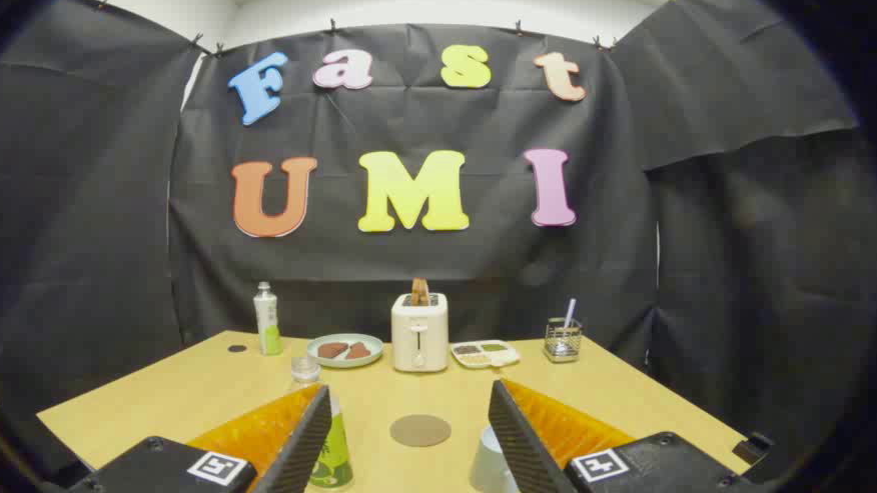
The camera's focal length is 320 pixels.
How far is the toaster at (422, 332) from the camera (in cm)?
65.7
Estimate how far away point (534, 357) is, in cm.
71.5
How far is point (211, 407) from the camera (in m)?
0.414
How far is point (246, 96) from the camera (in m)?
0.953
